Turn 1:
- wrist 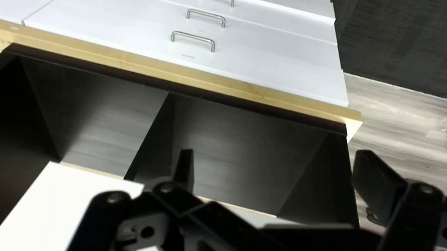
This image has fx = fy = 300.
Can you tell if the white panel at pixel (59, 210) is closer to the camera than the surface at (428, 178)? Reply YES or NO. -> YES
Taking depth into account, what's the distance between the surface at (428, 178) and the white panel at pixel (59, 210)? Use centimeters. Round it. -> 233 cm
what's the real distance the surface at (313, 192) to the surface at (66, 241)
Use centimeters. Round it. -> 60 cm
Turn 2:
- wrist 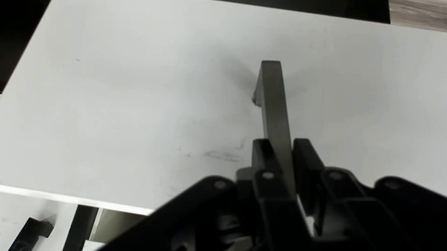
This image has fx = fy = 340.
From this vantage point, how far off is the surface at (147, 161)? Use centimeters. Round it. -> 19 cm
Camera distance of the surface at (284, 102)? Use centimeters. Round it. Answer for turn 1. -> 64 cm
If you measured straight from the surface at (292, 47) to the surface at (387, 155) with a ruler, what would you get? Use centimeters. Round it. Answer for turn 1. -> 144 cm
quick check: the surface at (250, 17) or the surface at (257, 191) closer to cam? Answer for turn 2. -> The surface at (257, 191)
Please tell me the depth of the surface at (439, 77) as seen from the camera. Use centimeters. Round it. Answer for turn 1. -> 149 cm
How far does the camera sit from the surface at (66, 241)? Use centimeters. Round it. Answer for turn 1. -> 19 cm
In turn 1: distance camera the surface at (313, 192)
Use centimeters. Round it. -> 69 cm
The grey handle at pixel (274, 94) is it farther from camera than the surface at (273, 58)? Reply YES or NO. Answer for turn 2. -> NO
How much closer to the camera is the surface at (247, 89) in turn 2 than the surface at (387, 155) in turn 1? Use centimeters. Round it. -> 169 cm
